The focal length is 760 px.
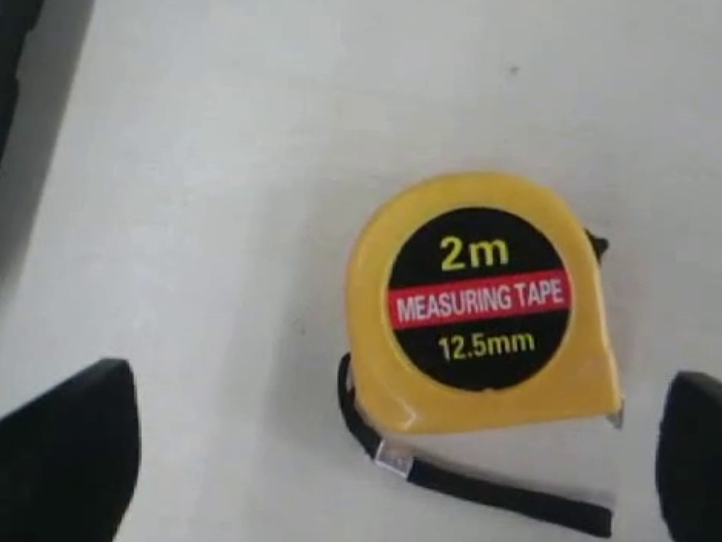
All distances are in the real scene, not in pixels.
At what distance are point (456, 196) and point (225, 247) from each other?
0.198 feet

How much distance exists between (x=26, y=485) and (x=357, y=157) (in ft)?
0.387

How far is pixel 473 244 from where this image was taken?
170 millimetres

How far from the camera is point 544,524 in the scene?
0.192 metres

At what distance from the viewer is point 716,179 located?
0.613ft

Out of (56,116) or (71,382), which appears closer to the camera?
(71,382)

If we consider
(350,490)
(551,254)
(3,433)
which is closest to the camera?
(3,433)

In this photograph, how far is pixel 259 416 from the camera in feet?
0.633

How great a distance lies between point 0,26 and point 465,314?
4.76 inches

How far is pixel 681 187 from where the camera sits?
187 mm

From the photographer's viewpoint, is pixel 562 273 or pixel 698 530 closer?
pixel 698 530

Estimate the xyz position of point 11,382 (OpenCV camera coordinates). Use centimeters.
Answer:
(-8.7, 2.8, 19.5)

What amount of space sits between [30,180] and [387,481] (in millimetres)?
116

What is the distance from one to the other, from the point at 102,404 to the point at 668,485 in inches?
3.36

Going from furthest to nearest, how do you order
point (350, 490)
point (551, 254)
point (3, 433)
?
point (350, 490), point (551, 254), point (3, 433)

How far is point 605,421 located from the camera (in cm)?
19.1

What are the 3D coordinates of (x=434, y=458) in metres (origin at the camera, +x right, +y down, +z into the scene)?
(0.018, 0.046, 0.192)

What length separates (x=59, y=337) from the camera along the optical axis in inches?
7.62

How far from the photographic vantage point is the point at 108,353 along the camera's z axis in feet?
0.634

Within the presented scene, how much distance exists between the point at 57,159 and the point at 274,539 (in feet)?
0.358

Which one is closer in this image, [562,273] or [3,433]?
[3,433]

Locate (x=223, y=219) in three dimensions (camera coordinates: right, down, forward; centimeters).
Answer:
(-3.4, -1.3, 19.0)

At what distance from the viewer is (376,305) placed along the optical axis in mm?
171
